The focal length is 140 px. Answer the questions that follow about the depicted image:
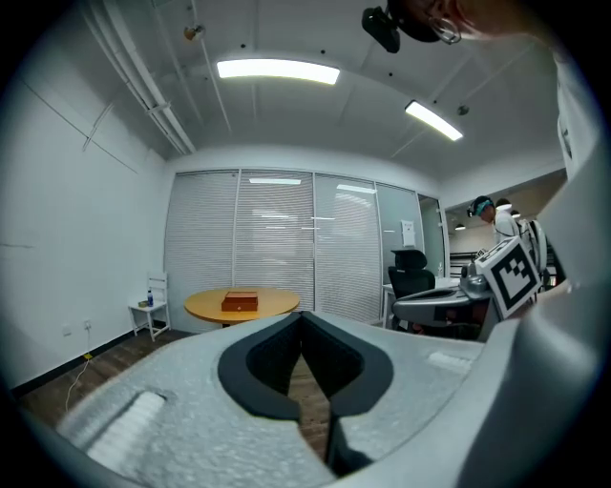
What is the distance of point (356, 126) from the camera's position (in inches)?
93.76

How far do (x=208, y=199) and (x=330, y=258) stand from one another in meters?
1.99

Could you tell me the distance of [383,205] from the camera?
92.09 inches

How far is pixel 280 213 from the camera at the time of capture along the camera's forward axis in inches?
78.34

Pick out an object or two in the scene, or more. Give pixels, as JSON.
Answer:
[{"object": "box", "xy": [239, 301]}]

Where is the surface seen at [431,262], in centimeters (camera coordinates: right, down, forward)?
(285.5, 48.4, 261.8)

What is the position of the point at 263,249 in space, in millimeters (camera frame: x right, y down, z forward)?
(-557, 109, 1895)

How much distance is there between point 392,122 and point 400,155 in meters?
0.76

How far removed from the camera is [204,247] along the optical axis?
1755mm

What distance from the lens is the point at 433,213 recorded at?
9.257 feet

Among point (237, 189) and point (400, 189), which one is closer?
point (237, 189)

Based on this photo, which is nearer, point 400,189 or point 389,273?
point 389,273

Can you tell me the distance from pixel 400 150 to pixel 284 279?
3.13 m

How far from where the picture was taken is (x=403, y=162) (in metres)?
2.59

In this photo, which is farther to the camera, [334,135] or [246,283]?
[334,135]

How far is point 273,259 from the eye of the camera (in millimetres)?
1907

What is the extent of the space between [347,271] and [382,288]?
72.9cm

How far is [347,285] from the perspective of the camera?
6.751 ft
